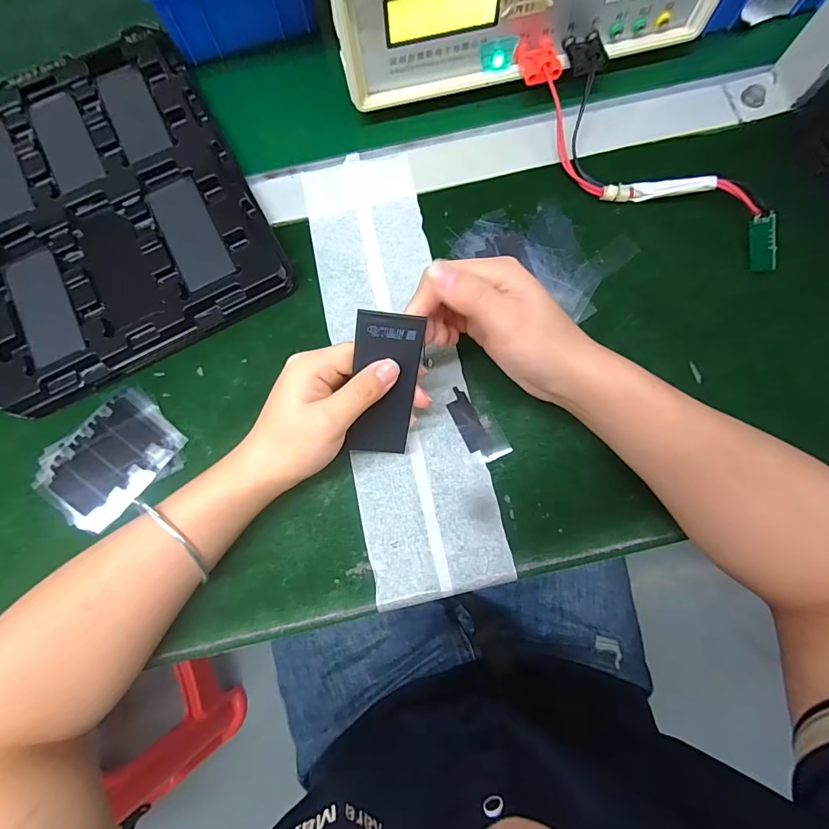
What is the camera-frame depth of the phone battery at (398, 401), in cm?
26.1
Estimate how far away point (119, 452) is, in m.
0.301
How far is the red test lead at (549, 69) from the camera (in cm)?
32.3
